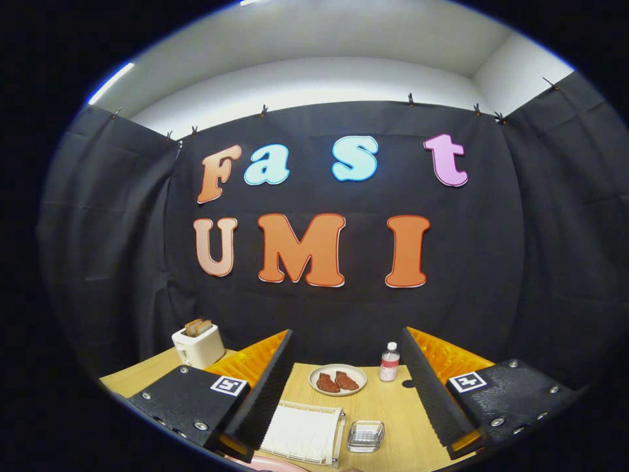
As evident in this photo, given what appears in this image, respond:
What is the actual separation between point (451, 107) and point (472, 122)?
0.137 metres

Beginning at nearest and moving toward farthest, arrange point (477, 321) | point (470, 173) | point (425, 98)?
point (477, 321) → point (470, 173) → point (425, 98)

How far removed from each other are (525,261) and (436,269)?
1.442 ft

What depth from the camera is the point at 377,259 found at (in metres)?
0.731

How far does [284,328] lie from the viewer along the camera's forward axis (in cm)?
80.1

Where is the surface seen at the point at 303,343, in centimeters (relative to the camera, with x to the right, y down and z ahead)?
(-6.2, 49.9, 77.3)

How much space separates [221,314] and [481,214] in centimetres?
124.0

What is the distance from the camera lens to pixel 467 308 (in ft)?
2.019

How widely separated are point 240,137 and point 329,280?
2.969 ft

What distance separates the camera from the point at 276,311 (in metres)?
0.817

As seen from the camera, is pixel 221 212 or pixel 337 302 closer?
pixel 337 302

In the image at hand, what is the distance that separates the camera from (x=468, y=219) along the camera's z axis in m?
0.653

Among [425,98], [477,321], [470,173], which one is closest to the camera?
[477,321]

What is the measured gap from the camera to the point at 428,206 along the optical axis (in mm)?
699

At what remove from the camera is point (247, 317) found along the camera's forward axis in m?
0.852

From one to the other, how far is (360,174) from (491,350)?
1.021 metres

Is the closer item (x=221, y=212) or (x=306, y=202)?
(x=306, y=202)

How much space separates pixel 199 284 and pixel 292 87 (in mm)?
1370

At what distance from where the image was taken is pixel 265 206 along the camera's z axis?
0.866 m

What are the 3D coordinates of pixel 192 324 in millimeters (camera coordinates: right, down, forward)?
(-467, 363, 640)

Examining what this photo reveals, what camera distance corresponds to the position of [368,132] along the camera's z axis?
784mm

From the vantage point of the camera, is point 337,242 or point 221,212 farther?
point 221,212

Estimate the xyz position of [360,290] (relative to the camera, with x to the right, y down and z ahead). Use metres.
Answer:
(0.160, 0.226, 0.738)
